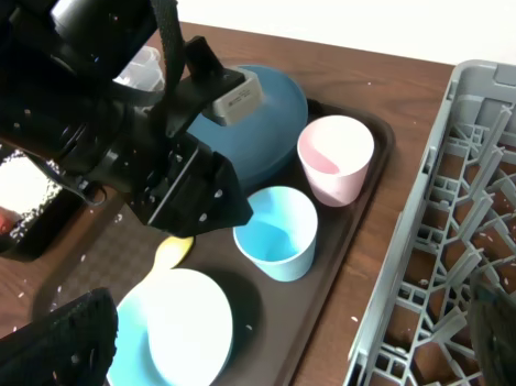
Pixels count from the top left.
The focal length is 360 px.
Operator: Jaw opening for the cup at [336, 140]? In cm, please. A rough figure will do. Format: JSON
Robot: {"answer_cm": 7}
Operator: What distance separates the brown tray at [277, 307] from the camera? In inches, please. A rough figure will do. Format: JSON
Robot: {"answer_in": 14}
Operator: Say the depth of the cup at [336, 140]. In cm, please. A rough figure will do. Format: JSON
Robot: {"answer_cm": 38}
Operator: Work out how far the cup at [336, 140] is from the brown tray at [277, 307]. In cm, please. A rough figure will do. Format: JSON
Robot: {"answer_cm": 18}
